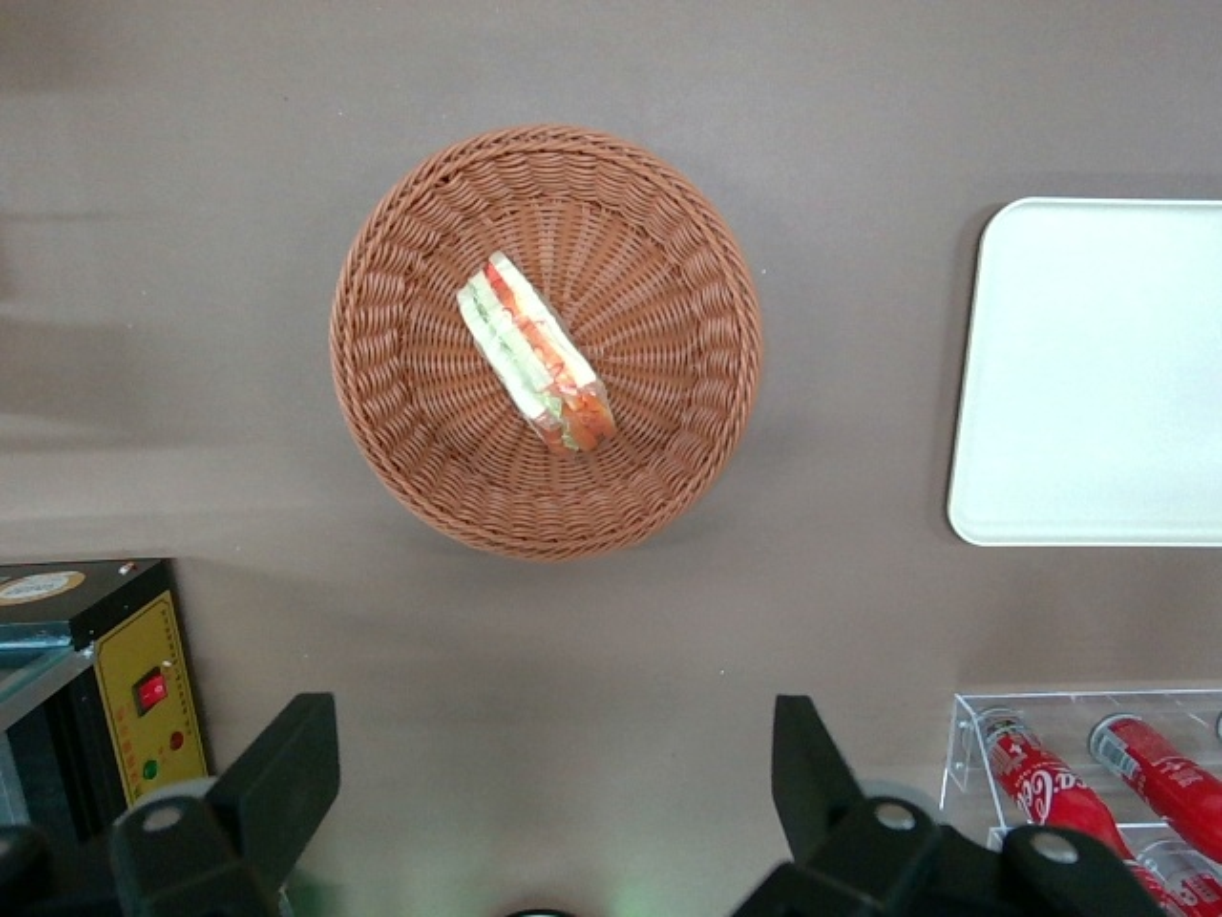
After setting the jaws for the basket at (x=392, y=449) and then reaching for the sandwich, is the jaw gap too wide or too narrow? Too wide
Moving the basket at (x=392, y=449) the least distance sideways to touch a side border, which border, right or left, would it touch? Left
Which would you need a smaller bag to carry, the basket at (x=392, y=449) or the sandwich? The sandwich
